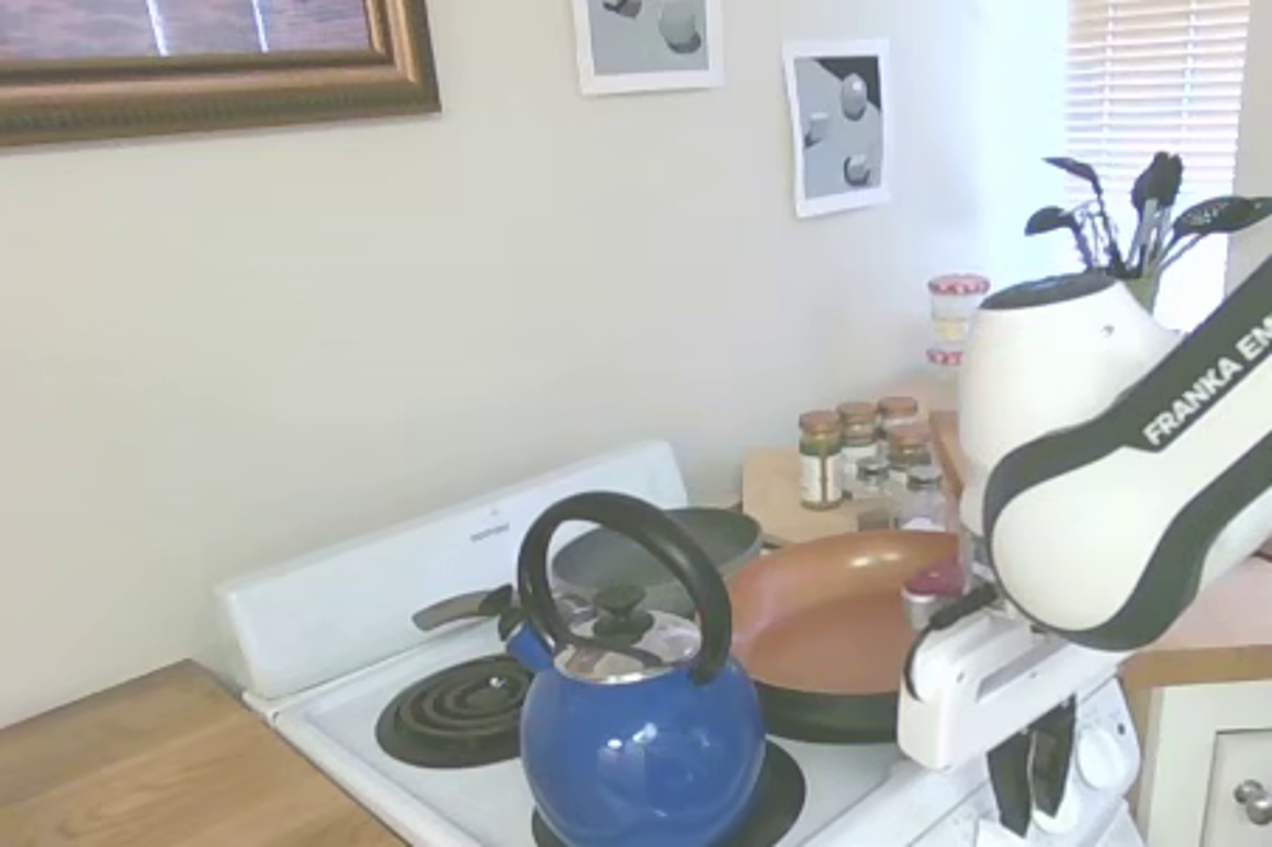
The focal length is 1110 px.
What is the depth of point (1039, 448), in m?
0.464
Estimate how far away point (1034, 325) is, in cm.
53.6
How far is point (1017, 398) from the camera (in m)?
0.551
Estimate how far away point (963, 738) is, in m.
0.611
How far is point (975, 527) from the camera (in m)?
0.603
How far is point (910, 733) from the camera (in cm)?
61.7
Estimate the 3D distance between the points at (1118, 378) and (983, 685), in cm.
18.3
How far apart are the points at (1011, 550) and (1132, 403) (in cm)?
8.2
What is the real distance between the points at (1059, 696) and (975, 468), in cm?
16.3
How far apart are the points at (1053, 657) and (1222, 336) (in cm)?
28.5
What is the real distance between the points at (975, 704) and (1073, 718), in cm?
11.6
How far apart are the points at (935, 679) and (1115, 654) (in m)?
0.157
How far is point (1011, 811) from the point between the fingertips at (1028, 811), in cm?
2.7
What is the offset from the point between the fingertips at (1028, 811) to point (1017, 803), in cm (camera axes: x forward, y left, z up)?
-3.1, 1.5, 1.3
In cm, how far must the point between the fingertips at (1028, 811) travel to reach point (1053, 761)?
4.3
